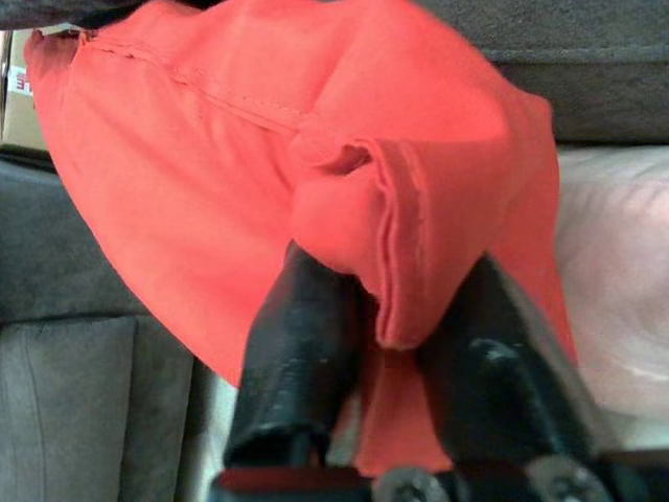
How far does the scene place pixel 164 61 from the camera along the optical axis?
0.519 ft

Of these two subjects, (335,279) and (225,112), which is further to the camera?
(225,112)

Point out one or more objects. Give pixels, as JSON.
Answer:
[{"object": "red fabric", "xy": [392, 261]}]

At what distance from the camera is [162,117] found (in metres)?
0.149

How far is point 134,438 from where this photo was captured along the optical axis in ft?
2.717

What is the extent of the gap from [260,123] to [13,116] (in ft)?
2.987

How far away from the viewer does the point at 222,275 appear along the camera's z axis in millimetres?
122

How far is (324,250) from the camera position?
6.5cm

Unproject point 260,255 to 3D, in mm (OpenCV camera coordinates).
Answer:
(-20, 3, 115)

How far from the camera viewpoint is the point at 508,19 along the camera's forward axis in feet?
0.693

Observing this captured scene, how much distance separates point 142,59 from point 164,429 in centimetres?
87.4

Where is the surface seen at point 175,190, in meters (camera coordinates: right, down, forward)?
(-0.051, -0.018, 0.137)

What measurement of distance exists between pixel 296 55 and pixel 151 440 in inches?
36.95

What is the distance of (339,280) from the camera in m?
0.064

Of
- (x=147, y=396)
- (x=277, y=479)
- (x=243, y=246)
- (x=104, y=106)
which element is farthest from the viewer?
(x=147, y=396)

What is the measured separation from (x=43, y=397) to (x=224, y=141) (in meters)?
0.779

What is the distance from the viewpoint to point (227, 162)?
12.3cm

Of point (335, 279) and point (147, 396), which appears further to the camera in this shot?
point (147, 396)
